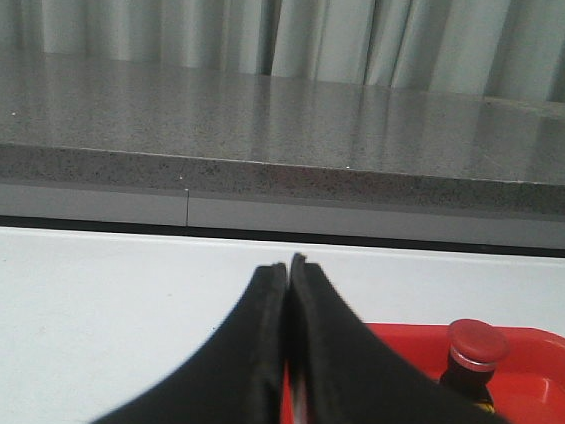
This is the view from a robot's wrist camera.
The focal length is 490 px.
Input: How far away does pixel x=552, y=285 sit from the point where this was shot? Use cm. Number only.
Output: 54.7
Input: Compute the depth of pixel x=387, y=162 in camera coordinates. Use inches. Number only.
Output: 23.2
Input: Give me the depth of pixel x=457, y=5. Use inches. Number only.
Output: 44.3
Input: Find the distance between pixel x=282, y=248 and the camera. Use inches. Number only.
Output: 22.4
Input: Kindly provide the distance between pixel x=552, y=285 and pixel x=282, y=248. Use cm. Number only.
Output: 30.0
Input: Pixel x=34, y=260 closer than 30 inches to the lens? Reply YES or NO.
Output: YES
